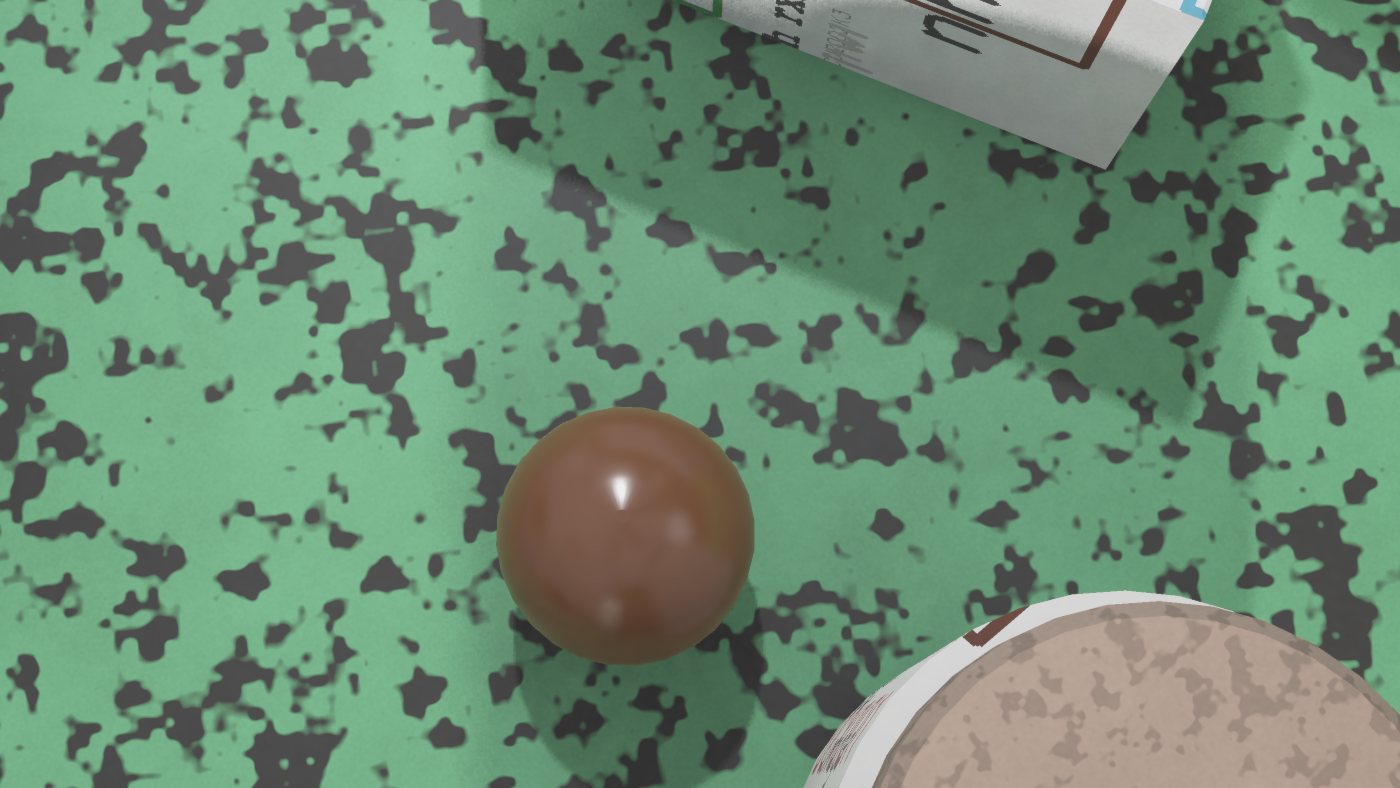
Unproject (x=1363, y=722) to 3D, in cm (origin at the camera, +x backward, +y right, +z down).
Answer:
(-22.9, 7.9, 3.9)

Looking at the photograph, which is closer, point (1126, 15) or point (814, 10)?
point (1126, 15)

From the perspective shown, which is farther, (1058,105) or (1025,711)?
(1058,105)

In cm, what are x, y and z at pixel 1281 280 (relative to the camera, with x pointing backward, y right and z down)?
(-35.1, 10.6, -2.1)

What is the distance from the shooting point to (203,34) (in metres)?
0.36

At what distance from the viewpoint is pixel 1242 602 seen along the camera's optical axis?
13.34 inches

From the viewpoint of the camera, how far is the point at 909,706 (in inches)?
9.68

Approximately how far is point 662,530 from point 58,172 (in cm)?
14.0

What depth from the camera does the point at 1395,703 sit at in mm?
335

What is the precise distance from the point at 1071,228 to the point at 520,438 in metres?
0.11

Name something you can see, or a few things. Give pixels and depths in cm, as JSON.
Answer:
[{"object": "ball", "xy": [625, 536], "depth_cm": 29.7}]

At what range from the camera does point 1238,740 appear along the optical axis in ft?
0.75

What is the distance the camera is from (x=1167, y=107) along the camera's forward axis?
1.174 ft

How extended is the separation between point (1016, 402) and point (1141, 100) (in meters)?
0.06

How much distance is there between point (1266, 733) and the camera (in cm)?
22.8

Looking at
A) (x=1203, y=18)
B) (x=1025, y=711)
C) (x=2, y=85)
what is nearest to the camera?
(x=1025, y=711)

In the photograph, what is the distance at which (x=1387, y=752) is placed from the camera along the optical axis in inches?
8.97

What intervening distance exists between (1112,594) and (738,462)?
0.10 m
